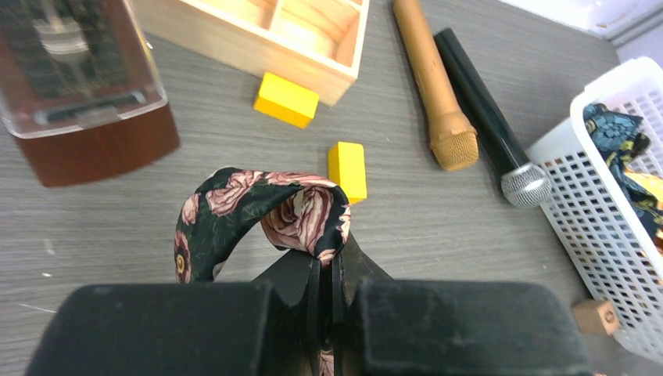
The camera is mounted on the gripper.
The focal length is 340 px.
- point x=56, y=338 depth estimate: 3.0 centimeters.
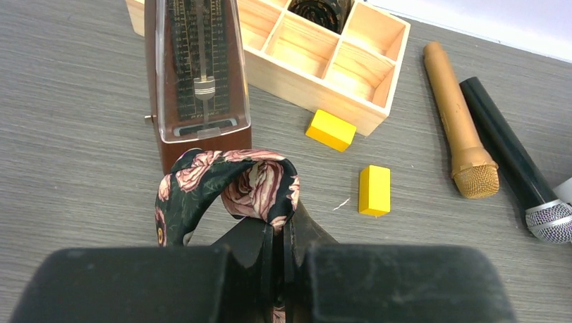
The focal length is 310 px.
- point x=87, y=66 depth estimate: 33.2 centimeters.
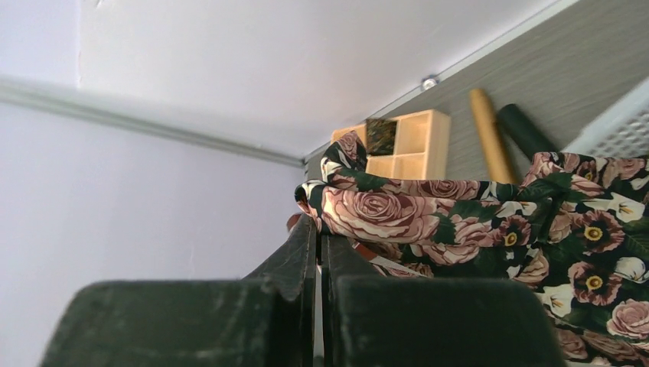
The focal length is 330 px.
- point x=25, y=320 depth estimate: 63.1 centimeters.
